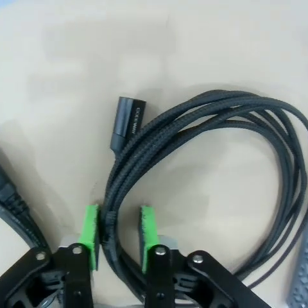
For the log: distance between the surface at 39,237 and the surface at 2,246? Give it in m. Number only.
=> 0.049
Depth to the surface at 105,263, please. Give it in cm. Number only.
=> 15.8
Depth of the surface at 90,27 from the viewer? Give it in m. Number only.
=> 0.116
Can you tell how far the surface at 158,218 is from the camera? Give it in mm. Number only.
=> 153
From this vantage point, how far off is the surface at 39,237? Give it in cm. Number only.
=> 13.4
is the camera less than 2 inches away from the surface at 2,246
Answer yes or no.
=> No
